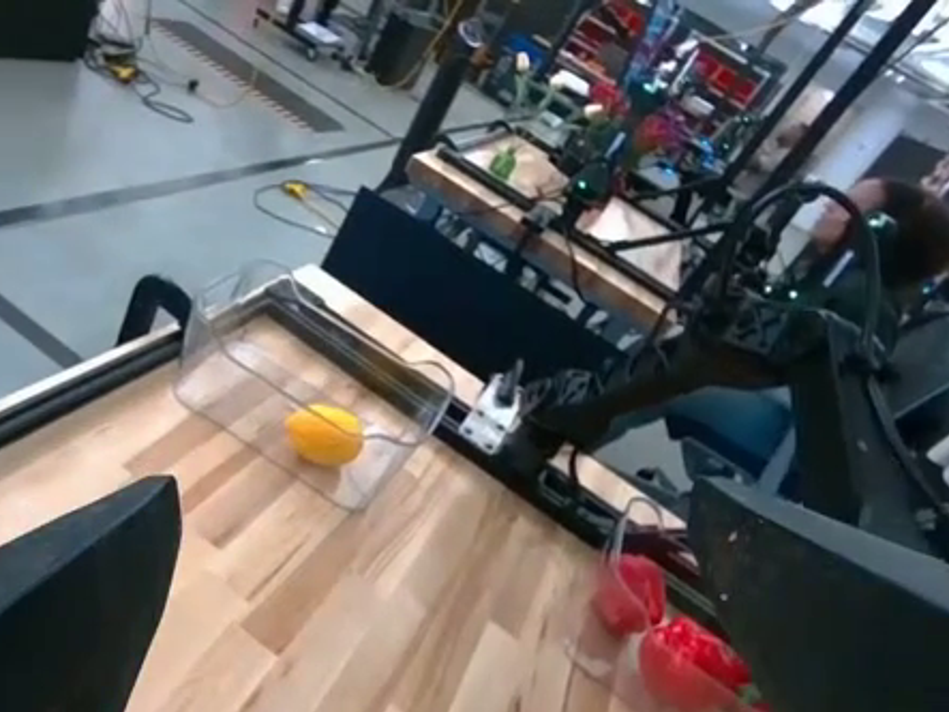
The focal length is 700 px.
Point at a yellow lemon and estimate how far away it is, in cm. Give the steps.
Pixel: (324, 427)
Opposite edges: (323, 406), (323, 464)
Size in pixels = 464 − 406 = 58 px
Real size ≈ 5.8 cm
Depth = focal length × real size ÷ size in pixels = 700 × 5.8 ÷ 58 = 70.0 cm
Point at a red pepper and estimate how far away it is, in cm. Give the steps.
Pixel: (628, 588)
Opposite edges: (629, 556), (629, 631)
Size in pixels = 631 − 556 = 75 px
Real size ≈ 7.4 cm
Depth = focal length × real size ÷ size in pixels = 700 × 7.4 ÷ 75 = 69.1 cm
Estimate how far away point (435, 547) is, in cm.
69.1
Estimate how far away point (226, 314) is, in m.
0.79
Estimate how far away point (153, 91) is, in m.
3.70
